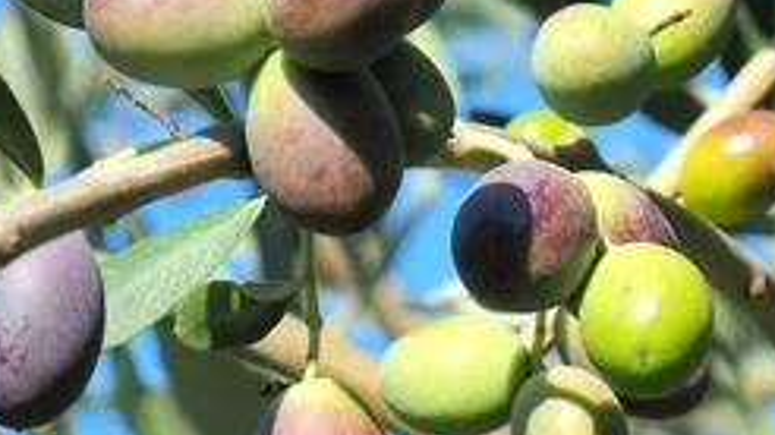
Give the depth of the unripe green olive at (647, 319) relative to the camera. (Unit: millimeters) Digits only.
392
In the actual world, the unripe green olive at (647, 319) is how far from the purple olive at (29, 332)? (Unit: millimeters) Digits only.
75
The purple olive at (29, 332) — depth? (Unit: millimeters) Digits only.
376
Can you see whether the spot at (55, 326) or the spot at (675, 45) is farther from the camera?
spot at (675, 45)
